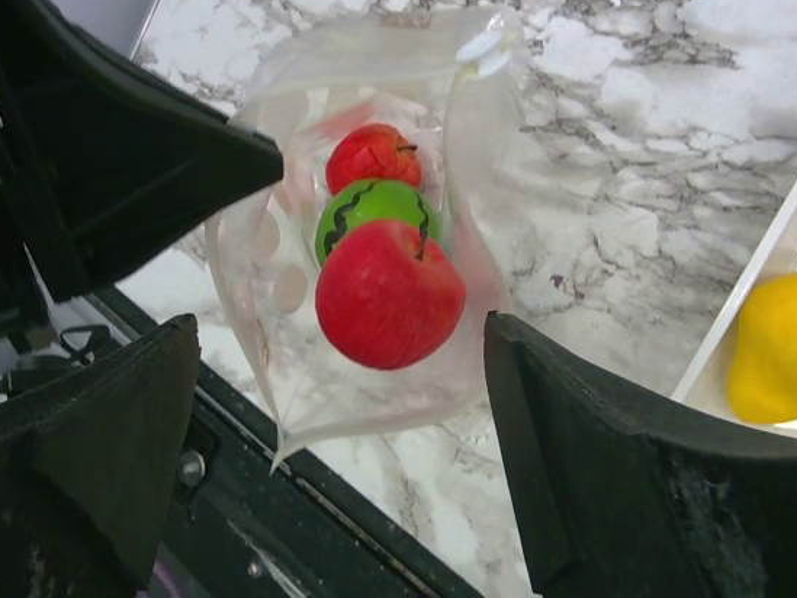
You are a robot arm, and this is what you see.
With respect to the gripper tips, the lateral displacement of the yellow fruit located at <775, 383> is 0.211 m to the right.
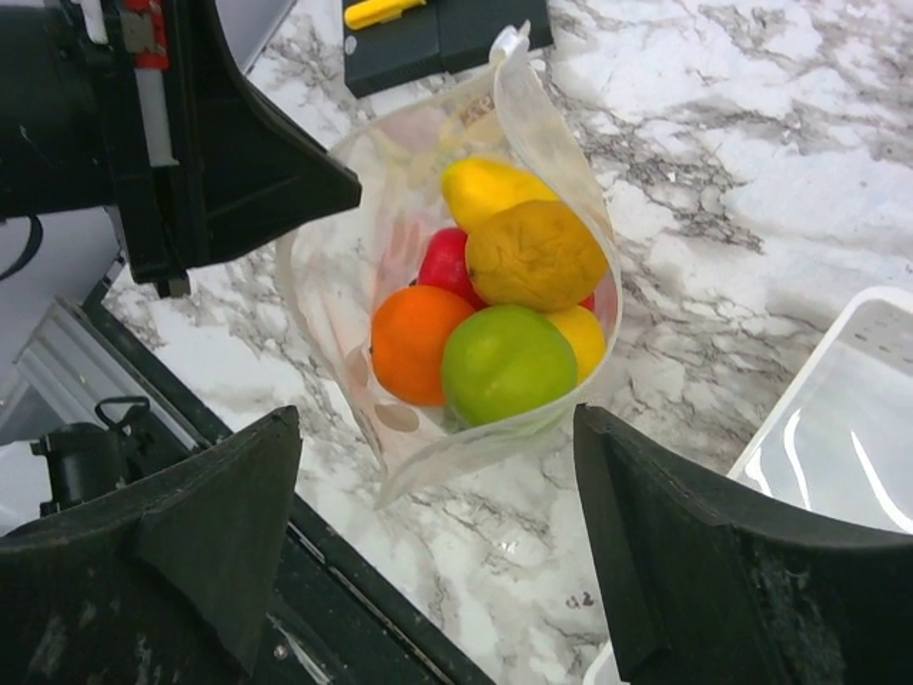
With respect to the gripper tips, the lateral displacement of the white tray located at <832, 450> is 0.256 m to the right.
